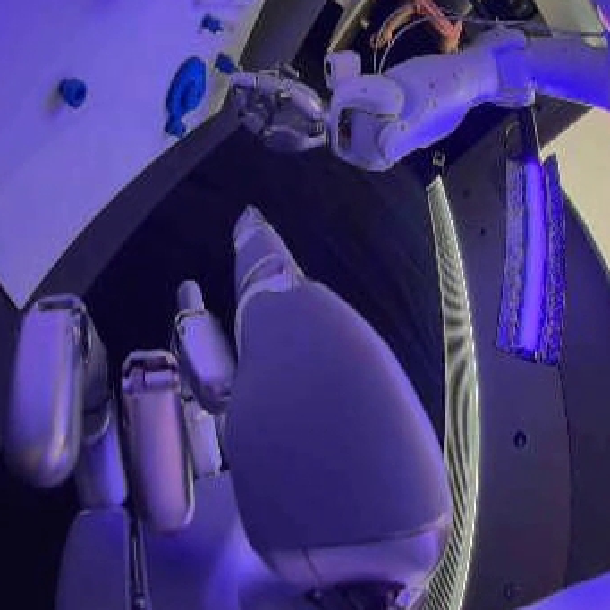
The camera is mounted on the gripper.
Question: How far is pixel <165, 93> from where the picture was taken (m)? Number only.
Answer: 0.19

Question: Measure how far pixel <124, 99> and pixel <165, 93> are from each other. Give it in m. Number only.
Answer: 0.07

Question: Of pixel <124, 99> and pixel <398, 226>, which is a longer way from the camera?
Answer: pixel <398, 226>

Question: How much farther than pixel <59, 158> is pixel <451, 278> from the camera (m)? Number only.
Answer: 1.74

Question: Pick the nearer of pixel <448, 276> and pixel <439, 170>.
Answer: pixel <448, 276>

